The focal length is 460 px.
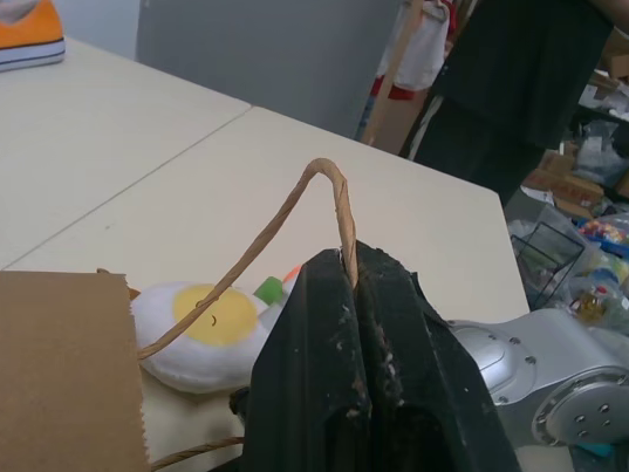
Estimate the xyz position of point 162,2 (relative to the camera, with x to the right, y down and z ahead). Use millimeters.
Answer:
(-306, -469, 913)

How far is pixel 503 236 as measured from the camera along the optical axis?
553mm

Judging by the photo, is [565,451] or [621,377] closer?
[621,377]

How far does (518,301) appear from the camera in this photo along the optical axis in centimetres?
43.7

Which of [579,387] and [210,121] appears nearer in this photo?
[579,387]

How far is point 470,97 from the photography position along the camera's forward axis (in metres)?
0.926

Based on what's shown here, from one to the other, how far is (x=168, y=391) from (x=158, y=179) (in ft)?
0.781

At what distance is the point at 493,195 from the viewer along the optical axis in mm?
674

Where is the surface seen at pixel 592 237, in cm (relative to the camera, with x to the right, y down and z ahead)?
(99.3, 0.4, 166.4)

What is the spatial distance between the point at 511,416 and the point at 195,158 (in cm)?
39.0

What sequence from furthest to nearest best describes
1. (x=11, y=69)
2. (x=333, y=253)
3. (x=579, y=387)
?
(x=11, y=69), (x=579, y=387), (x=333, y=253)

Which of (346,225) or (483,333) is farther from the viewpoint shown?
(483,333)

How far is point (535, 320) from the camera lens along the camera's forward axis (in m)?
0.249

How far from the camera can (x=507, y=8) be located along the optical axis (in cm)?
88.5

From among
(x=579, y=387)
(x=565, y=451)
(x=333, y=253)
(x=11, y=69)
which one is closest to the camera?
(x=333, y=253)

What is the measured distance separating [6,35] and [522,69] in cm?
85.3

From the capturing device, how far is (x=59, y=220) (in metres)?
0.346

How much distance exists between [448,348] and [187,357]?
7.73 inches

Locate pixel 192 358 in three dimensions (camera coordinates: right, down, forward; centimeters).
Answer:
(-6.3, 6.3, 23.8)

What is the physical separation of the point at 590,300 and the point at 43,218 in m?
1.418

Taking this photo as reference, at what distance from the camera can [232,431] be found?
24.4 cm

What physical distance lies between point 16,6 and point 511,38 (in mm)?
826

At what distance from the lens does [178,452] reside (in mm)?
224
